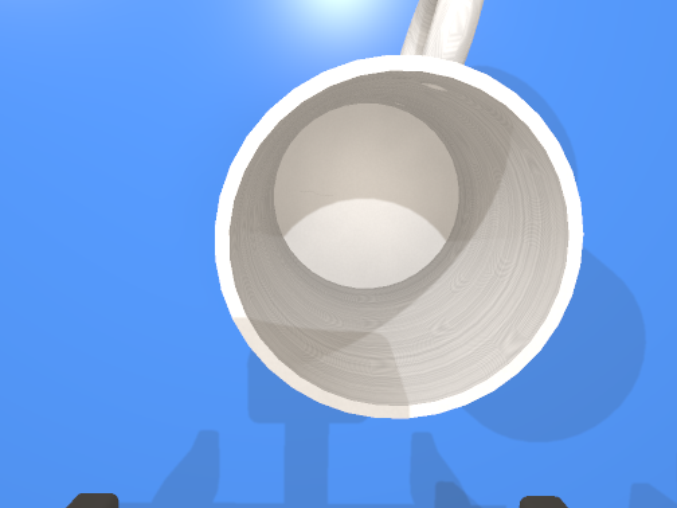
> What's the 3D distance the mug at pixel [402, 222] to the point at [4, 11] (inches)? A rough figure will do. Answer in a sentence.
It comes to 7 in.
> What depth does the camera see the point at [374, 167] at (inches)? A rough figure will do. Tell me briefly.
Around 9 in.
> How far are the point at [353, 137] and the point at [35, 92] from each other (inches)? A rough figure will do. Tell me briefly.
Somewhere around 5 in.
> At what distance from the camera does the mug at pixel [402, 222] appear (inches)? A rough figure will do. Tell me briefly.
9 in.
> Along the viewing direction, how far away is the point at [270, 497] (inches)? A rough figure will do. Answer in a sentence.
It's about 10 in away.
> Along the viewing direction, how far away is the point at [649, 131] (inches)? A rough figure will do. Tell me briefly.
Somewhere near 9 in.
